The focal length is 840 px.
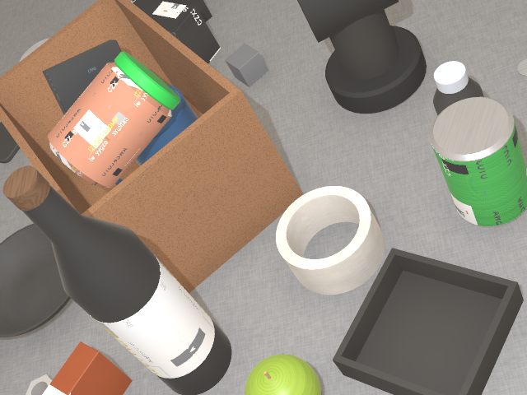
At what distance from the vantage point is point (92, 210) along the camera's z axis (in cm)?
77.8

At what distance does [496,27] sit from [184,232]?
42.8cm

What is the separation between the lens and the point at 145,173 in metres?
0.79

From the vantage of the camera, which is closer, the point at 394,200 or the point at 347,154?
the point at 394,200

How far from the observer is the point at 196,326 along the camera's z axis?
0.77 meters

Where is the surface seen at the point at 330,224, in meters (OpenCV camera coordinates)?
(0.070, 0.028, 0.879)

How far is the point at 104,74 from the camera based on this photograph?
2.815 feet

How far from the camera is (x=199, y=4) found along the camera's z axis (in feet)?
3.83

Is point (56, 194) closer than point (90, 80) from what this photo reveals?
Yes

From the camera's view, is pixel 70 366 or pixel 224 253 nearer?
pixel 70 366

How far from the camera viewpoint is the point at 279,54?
107.9 cm

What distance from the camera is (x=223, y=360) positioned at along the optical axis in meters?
0.81

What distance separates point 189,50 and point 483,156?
32.6cm

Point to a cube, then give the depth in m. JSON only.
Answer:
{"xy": [246, 65], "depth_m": 1.043}

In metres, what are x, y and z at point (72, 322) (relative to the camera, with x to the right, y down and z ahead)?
(-0.215, 0.140, 0.942)

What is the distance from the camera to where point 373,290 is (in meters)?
0.77

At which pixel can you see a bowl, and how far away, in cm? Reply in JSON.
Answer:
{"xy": [28, 282], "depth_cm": 100.3}

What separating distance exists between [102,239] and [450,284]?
12.73 inches

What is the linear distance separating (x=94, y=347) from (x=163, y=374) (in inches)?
5.87
